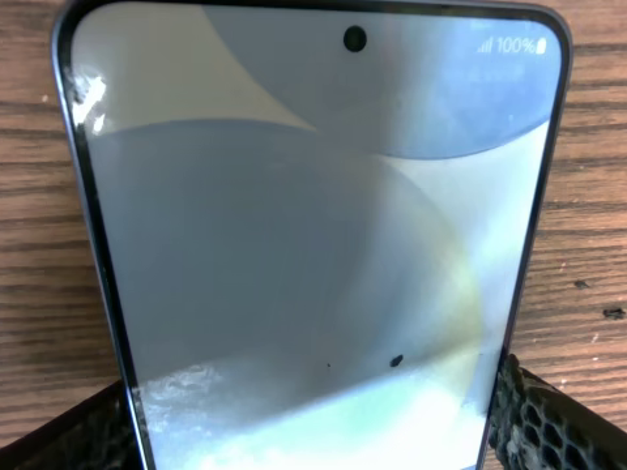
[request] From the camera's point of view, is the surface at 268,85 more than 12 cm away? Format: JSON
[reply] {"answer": false}
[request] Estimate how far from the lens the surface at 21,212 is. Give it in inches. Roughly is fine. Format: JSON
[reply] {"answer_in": 3}
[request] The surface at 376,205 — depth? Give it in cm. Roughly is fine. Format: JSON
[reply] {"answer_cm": 7}
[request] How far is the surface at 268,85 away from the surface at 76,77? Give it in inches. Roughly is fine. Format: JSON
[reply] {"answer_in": 1}
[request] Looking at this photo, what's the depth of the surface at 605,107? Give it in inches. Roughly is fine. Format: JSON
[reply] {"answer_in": 3}
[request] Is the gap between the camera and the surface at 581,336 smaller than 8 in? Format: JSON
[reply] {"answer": true}
